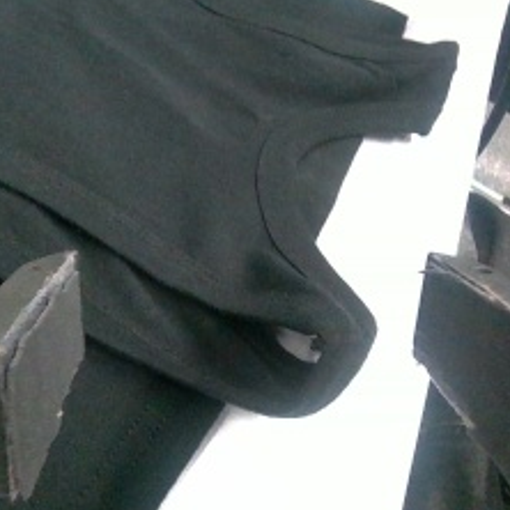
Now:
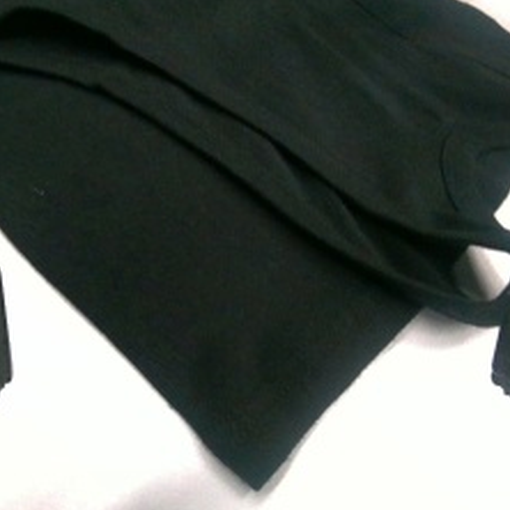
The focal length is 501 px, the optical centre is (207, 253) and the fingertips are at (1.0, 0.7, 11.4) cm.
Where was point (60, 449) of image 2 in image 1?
out of view
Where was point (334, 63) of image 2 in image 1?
[124, 66]
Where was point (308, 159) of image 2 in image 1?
[88, 222]
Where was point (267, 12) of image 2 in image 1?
[35, 7]
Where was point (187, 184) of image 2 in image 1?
out of view
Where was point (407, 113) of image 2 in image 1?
[219, 118]
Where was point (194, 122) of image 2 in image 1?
out of view
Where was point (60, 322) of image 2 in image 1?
out of view
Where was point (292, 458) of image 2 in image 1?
out of view
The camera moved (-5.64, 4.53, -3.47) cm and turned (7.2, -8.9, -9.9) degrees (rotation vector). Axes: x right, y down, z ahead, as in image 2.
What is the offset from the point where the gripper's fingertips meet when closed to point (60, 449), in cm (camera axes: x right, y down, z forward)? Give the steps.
In image 1: out of view, so can't triangulate
Depth: about 12.8 cm
Right of the camera = (x - centre x) * depth / focal length = (60 - 207) * 12.8 / 501 = -3.8 cm
Down from the camera = (y - centre y) * depth / focal length = (449 - 253) * 12.8 / 501 = 5.0 cm
From the fingertips = (right, down, depth) - fingertips = (-3.8, 5.0, 12.8) - (1.0, 0.7, 11.4) = (-4.8, 4.3, 1.4) cm
Would closing now pinch that exact spot? no
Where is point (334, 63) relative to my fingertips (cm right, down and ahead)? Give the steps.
In image 1: (124, 66)
Lens distortion: small
With the camera's turn undone = (124, 66) rotated by (-7.2, 8.9, 9.9) degrees = (230, 132)
Disparity in x = 230 - 334 = -104 px
Pixels from centre = 230 - 207 = 23 px
Depth = (focal length * move right - pixels from centre * move ahead) / disparity = (501 * (-5.64) - 23 * (-3.47)) / (-104) = (-2825.64 - (-79.81)) / (-104) = -2745.83 / (-104) = 26.4 cm
Right of the camera = (x - centre x) * depth / focal length = (334 - 207) * 26.4 / 501 = 6.7 cm
Down from the camera = (y - centre y) * depth / focal length = (63 - 253) * 26.4 / 501 = -10.0 cm
From the fingertips = (right, down, depth) - fingertips = (6.7, -10.0, 26.4) - (1.0, 0.7, 11.4) = (5.7, -10.7, 15.0) cm
Would closing now pinch that exact spot? no
